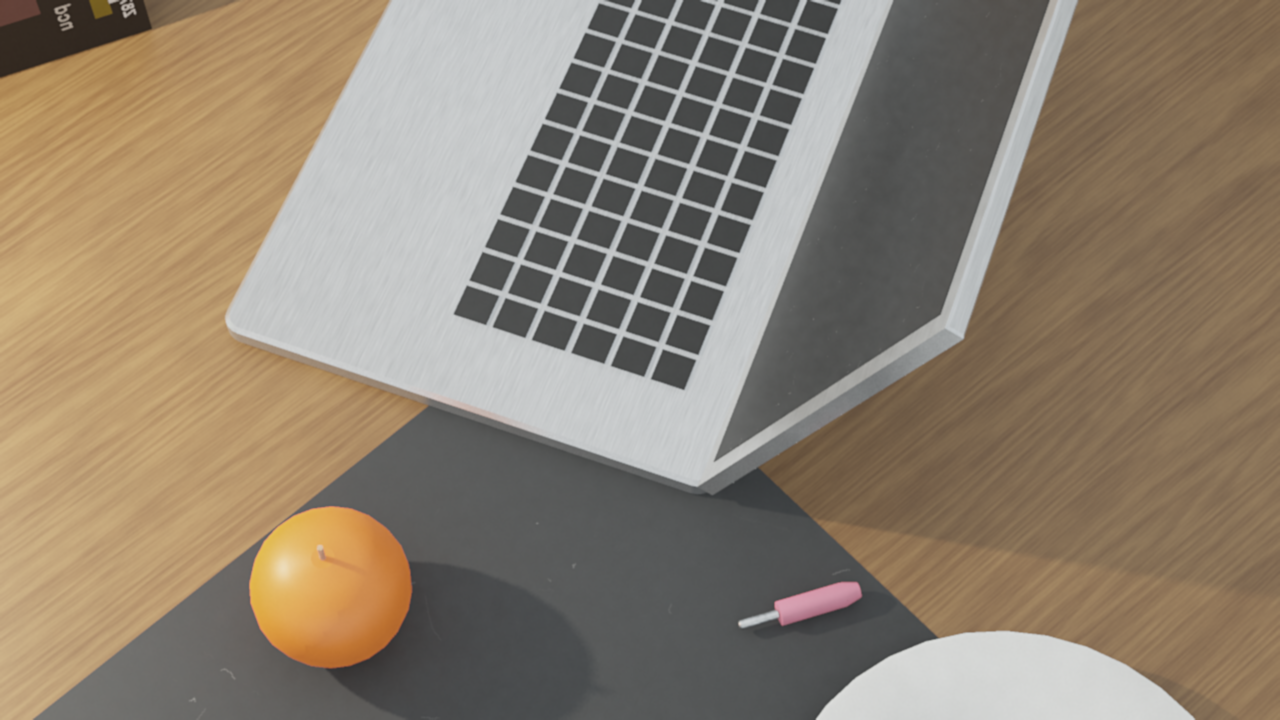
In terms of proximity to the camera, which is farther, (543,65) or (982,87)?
(543,65)

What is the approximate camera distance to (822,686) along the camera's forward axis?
942 millimetres

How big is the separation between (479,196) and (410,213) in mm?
33

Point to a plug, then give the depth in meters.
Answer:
[807, 605], 0.949 meters

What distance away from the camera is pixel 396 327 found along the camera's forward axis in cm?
100.9

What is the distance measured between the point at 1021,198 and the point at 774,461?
0.605 feet

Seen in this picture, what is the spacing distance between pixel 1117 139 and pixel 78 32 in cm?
50.4

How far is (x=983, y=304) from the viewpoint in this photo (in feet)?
3.385

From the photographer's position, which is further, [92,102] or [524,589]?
[92,102]

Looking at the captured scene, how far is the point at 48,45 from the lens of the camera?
1.080m

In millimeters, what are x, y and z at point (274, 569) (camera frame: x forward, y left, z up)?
(904, 148, -85)

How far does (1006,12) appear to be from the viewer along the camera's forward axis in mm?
910

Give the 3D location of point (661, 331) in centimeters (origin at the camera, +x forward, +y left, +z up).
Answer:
(100.8, -1.0, 1.3)

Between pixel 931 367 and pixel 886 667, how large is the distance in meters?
0.154

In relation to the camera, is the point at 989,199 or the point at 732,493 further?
the point at 732,493

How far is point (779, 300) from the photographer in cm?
100.2

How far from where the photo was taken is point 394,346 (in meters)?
1.004

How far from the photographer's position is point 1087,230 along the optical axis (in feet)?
3.450
